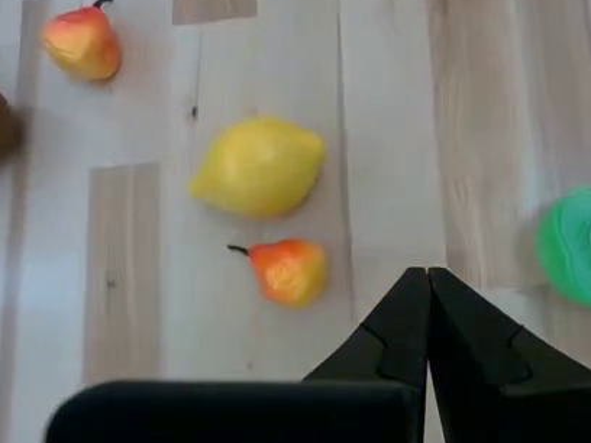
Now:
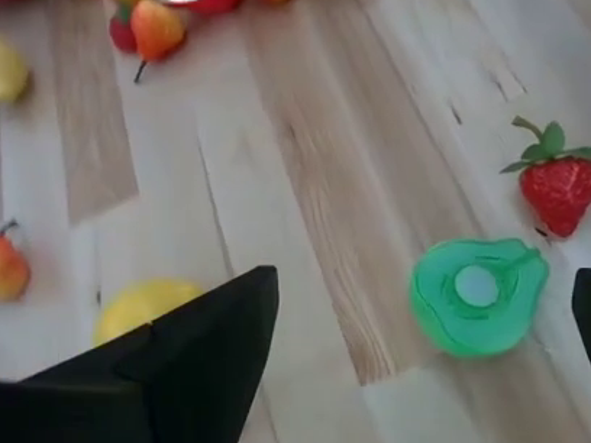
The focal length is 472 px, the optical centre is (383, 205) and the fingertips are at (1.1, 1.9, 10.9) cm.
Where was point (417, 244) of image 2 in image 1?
[546, 174]
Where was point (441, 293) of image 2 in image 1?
[577, 236]
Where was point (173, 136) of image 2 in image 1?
out of view
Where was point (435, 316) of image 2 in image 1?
[567, 256]
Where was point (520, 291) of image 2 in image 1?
out of view
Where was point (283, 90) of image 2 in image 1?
out of view
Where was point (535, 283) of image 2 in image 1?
out of view
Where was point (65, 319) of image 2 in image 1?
[154, 123]
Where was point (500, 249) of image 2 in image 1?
out of view
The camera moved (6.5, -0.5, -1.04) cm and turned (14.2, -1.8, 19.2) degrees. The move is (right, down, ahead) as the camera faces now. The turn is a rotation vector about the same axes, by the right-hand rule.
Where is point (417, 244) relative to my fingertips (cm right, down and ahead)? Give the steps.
Match in image 1: (546, 174)
Lens distortion: small
With the camera's turn undone = (546, 174) rotated by (-14.2, 1.8, -19.2) degrees = (563, 234)
Shift in x = 563 - 417 = 146 px
Pixels from centre = 563 - 383 = 180 px
Depth = (focal length * move right - pixels from centre * move ahead) / shift = (472 * 6.5 - 180 * (-1.04)) / 146 = (3068 - (-187.2)) / 146 = 3255.2 / 146 = 22.3 cm
Right of the camera = (x - centre x) * depth / focal length = (417 - 383) * 22.3 / 472 = 1.6 cm
Down from the camera = (y - centre y) * depth / focal length = (244 - 205) * 22.3 / 472 = 1.8 cm
From the fingertips = (right, down, depth) - fingertips = (1.6, 1.8, 22.3) - (1.1, 1.9, 10.9) = (0.5, -0.1, 11.4) cm
Between the fingers? no
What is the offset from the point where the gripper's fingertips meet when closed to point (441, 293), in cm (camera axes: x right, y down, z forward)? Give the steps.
Match in image 1: (577, 236)
Lens distortion: small
With the camera's turn undone = (577, 236) rotated by (-14.2, 1.8, -19.2) degrees = (620, 284)
Shift in x = 620 - 441 = 179 px
Pixels from centre = 620 - 383 = 237 px
Depth = (focal length * move right - pixels from centre * move ahead) / shift = (472 * 6.5 - 237 * (-1.04)) / 179 = (3068 - (-246.48)) / 179 = 3314.48 / 179 = 18.5 cm
Right of the camera = (x - centre x) * depth / focal length = (441 - 383) * 18.5 / 472 = 2.3 cm
Down from the camera = (y - centre y) * depth / focal length = (293 - 205) * 18.5 / 472 = 3.4 cm
From the fingertips = (right, down, depth) - fingertips = (2.3, 3.4, 18.5) - (1.1, 1.9, 10.9) = (1.2, 1.5, 7.6) cm
Between the fingers? no
